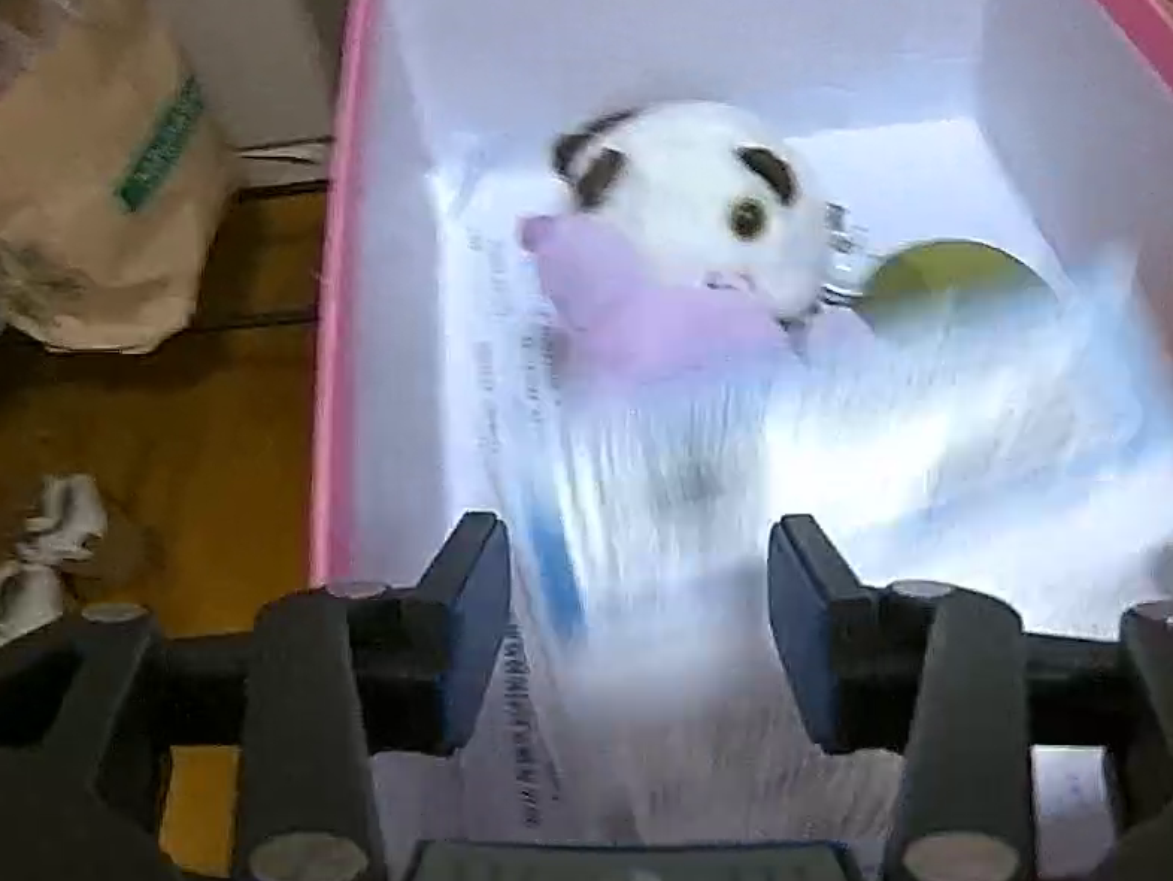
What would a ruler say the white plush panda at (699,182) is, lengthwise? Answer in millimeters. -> 75 millimeters
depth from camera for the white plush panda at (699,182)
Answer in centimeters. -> 28.4 centimeters
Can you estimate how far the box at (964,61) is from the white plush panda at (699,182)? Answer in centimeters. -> 14.8 centimeters
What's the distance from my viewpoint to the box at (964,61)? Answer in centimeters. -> 37.8 centimeters
